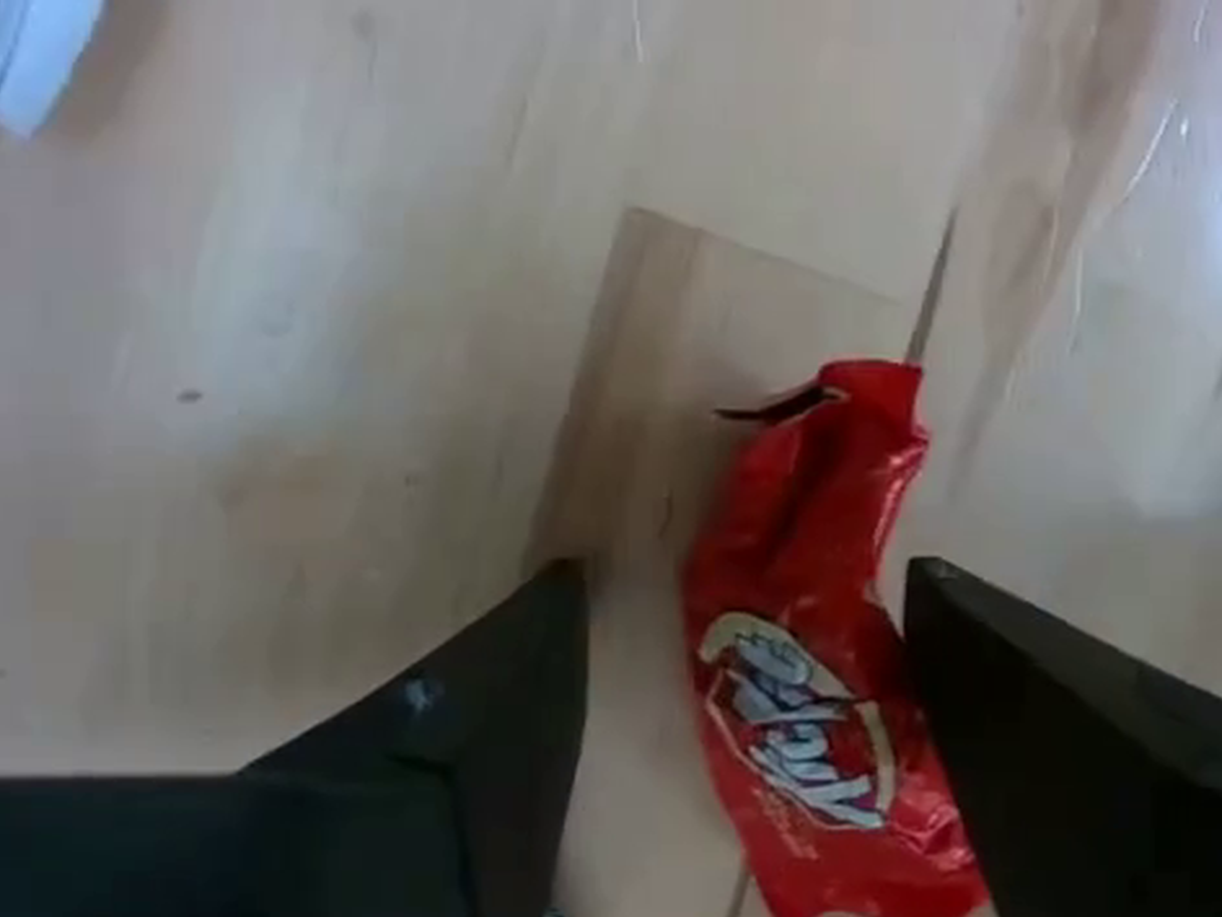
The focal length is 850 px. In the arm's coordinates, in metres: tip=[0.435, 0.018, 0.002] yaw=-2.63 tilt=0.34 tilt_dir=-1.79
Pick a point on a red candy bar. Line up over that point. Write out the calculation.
Red candy bar: at (811, 703)
Spot straight below the gripper: (768, 603)
Gap right in the picture ≈ 0.000 m
Gap up in the picture ≈ -0.007 m
Picture right, in the arm's axes = (cos(yaw), sin(yaw)) = (cos(-2.63), sin(-2.63)) = (-0.872, -0.490)
Picture up, in the arm's axes = (-sin(yaw), cos(yaw)) = (0.490, -0.872)
Move = gap right × picture right + gap up × picture up = 0.000 × (-0.872, -0.490) + (-0.007) × (0.490, -0.872) = (-0.003, 0.006) m
Target = tip + move = (0.435, 0.018) + (-0.003, 0.006) = (0.432, 0.024) m
Distance to move = √((-0.003)² + 0.006²) = 0.007 m
Lined up before moving (within 0.02 m)? 0.007 < 0.02, so yes
